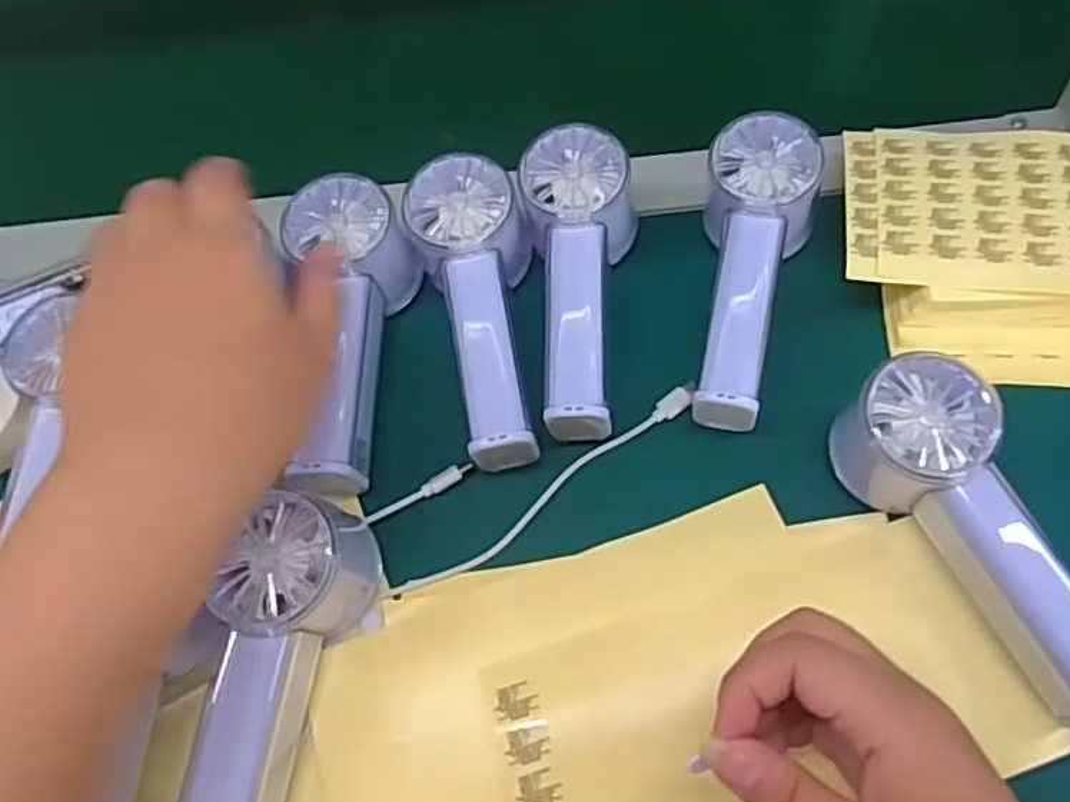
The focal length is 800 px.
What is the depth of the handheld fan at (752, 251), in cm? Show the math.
Edges: (770, 111), (742, 432)
True span ≈ 15.6 cm
Span in the image = sqrt((770 - 742)^2 + (432 - 111)^2) = 322 px
Distance = focal length * true span / span in the image = 800 * 15.6 / 322 = 38.8 cm
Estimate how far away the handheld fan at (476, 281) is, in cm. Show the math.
Edges: (445, 154), (532, 463)
True span ≈ 15.7 cm
Span in the image = sqrt((532 - 445)^2 + (463 - 154)^2) = 321 px
Distance = focal length * true span / span in the image = 800 * 15.7 / 321 = 39.1 cm
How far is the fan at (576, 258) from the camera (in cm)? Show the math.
Edges: (568, 125), (600, 441)
True span ≈ 15.6 cm
Span in the image = sqrt((600 - 568)^2 + (441 - 125)^2) = 318 px
Distance = focal length * true span / span in the image = 800 * 15.6 / 318 = 39.2 cm
